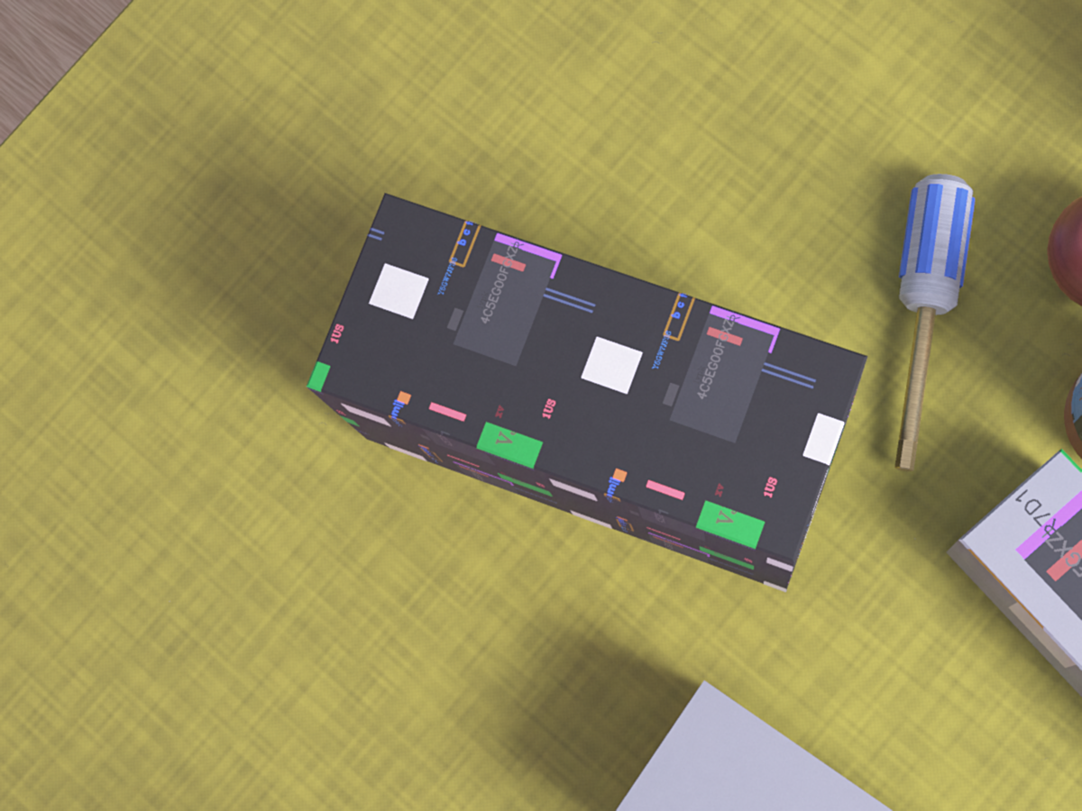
Determine the distance from the screwdriver located at (x=930, y=283) to the box located at (x=588, y=389). Report lengths in centimetres. Reply in plain English.

The vector from the screwdriver located at (x=930, y=283) to the box located at (x=588, y=389) has a length of 14.4 cm.

Along the viewing direction, how far away is the spot at pixel (x=392, y=188) (centimetres)? Reply in plain English.

The image puts the spot at pixel (x=392, y=188) at a depth of 66.3 cm.

Compare the depth of the spot at pixel (x=865, y=5) and the box located at (x=588, y=389); which is closer to the camera? Reply in plain English.

Between the spot at pixel (x=865, y=5) and the box located at (x=588, y=389), the lens is nearest to the box located at (x=588, y=389).

How far does the camera sit from the screwdriver located at (x=930, y=283) (centimetres)? Reply in plain English.

In camera coordinates, the screwdriver located at (x=930, y=283) has a depth of 61.3 cm.

How far does the spot at pixel (x=126, y=24) lie from the point of view of this shot (centimetres)? Reply in plain English.

The depth of the spot at pixel (x=126, y=24) is 68.8 cm.

Q: distance between the spot at pixel (x=392, y=188) and the spot at pixel (x=865, y=5) (centimetres)? Reply in plain English.

The estimated distance from the spot at pixel (x=865, y=5) to the spot at pixel (x=392, y=188) is 18.7 cm.

What's the range from the camera to the spot at pixel (x=799, y=652) (centimetres)? Reply in plain English.

Looking through the camera, the spot at pixel (x=799, y=652) is about 61.4 cm away.

How far is the spot at pixel (x=341, y=187) from me, looking through this camera (centimetres)? Reply in plain English.

The spot at pixel (x=341, y=187) has a depth from the camera of 66.6 cm.

